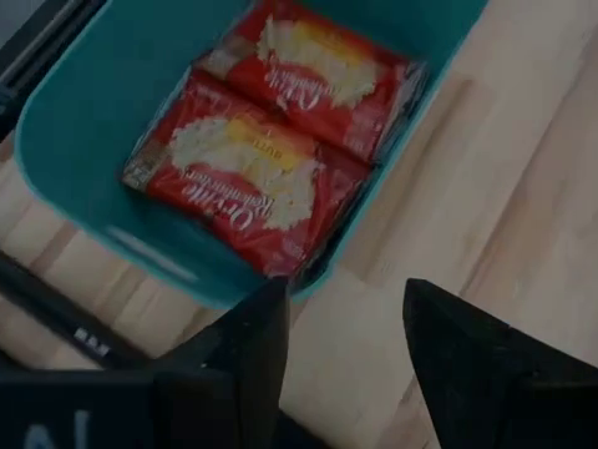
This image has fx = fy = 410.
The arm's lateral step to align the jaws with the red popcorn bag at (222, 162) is 8 centimetres left.
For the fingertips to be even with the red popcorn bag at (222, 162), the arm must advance 19 centimetres.
